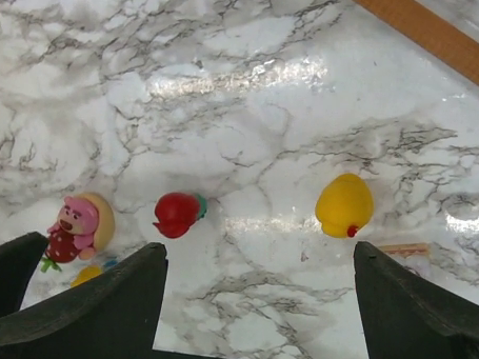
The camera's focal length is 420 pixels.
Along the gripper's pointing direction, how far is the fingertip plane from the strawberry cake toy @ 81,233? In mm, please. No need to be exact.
137 millimetres.
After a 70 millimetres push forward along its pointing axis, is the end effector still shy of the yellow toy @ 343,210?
Yes.
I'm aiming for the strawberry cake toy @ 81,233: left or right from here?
Left.
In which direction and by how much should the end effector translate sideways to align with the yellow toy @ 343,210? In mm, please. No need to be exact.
53 millimetres right.
